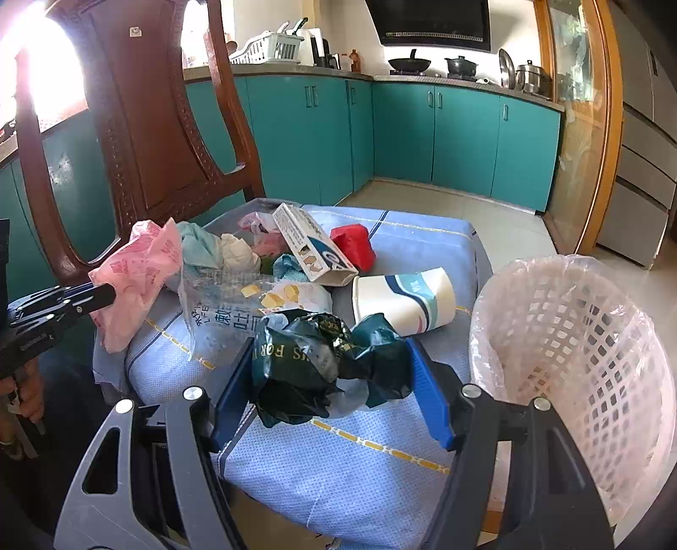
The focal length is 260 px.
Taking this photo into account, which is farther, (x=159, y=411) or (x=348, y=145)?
(x=348, y=145)

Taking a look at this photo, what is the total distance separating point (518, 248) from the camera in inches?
42.19

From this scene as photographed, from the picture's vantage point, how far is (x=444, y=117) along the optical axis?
129.3 centimetres

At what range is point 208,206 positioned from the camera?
373mm

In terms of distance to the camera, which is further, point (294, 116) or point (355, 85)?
point (355, 85)

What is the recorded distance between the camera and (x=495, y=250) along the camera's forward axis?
1.068 m

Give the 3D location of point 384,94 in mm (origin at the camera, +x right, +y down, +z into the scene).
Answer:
(319, -1166, 1376)

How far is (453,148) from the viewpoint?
54.52 inches

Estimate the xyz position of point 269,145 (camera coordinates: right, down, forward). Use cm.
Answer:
(-23.7, -46.5, 83.4)

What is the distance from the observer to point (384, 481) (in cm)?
12.4

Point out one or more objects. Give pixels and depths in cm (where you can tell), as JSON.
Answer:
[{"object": "pink bag", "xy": [139, 270], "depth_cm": 15.4}, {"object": "white box", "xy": [312, 240], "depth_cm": 26.9}, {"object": "paper cup", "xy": [406, 300], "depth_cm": 20.0}, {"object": "white lattice basket", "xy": [593, 338]}, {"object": "cushion", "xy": [381, 466], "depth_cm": 13.3}, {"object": "clear printed bag", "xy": [228, 313]}]

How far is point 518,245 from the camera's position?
1.089 meters

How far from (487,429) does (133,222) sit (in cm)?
38.6

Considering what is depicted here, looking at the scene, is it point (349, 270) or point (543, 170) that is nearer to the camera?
point (349, 270)

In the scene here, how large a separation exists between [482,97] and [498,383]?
5.479 feet

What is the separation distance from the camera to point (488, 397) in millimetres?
66

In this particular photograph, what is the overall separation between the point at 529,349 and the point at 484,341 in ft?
0.627

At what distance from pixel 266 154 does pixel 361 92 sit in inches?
34.99
